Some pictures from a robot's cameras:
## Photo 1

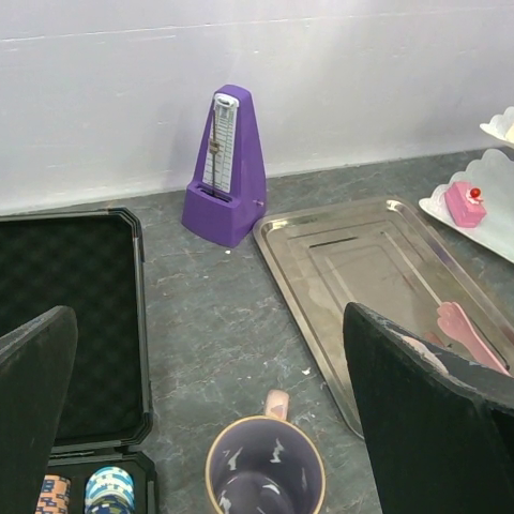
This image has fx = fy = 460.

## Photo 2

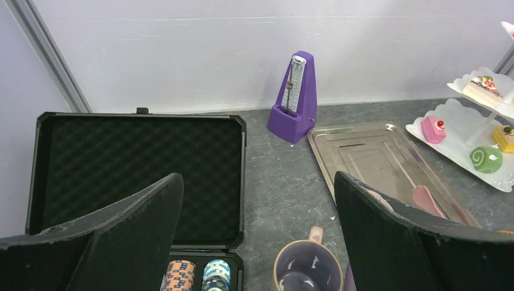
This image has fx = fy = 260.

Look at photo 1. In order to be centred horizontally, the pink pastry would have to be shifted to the left.
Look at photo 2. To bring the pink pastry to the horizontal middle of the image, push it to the left.
